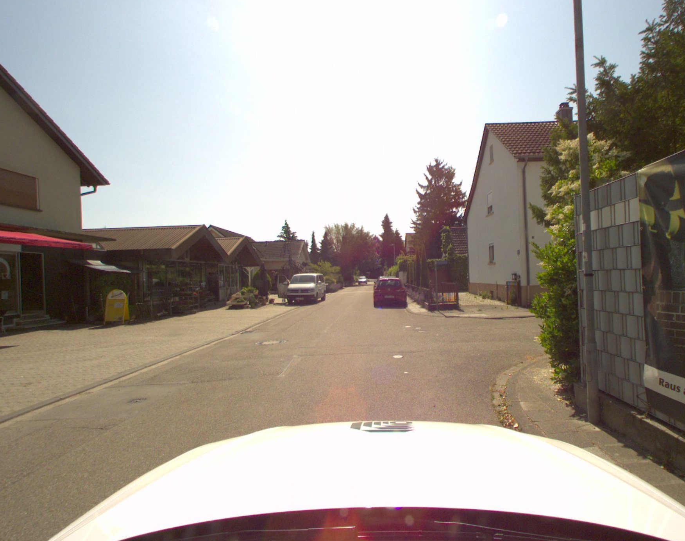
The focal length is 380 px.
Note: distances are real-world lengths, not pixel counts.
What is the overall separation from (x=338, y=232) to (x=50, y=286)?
54.9m

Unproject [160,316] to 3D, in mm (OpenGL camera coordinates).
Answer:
(-8418, -2175, -18682)

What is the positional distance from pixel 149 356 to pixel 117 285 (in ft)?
33.4

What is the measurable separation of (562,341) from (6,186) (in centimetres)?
1822

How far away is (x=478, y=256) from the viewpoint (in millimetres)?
22740

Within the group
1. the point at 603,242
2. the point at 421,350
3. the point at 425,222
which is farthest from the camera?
the point at 425,222

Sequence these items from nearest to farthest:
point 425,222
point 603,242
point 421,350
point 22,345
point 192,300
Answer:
1. point 603,242
2. point 421,350
3. point 22,345
4. point 192,300
5. point 425,222

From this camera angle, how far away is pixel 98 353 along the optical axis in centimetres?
978

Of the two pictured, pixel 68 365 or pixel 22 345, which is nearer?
pixel 68 365

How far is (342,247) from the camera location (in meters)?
66.4

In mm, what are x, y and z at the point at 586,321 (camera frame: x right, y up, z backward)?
(2472, -507, -3597)

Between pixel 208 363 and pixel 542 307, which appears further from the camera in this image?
pixel 208 363

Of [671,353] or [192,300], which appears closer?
[671,353]

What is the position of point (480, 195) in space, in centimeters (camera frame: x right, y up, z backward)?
(837, 443, -2221)

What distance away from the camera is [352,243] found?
68581 millimetres

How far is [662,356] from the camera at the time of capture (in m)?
2.66

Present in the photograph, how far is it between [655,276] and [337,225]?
70.1 meters

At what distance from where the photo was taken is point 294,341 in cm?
970

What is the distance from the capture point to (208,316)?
18470 mm

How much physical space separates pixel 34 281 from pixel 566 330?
60.9ft

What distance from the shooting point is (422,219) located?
6079 centimetres

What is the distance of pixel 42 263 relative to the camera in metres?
15.8

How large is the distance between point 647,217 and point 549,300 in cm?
181
